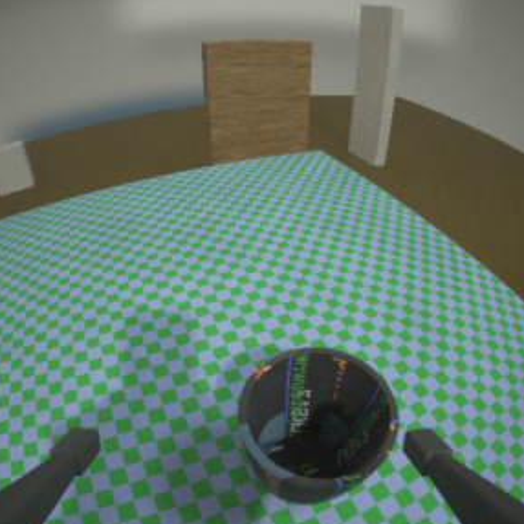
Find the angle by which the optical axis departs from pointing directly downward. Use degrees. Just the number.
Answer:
53
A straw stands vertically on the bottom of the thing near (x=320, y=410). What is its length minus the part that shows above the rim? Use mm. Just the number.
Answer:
65
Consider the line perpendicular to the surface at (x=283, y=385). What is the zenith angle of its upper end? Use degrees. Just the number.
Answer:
83
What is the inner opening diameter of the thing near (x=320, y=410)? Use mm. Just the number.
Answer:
61
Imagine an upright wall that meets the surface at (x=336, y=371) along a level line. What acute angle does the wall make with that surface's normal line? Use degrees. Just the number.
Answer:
86
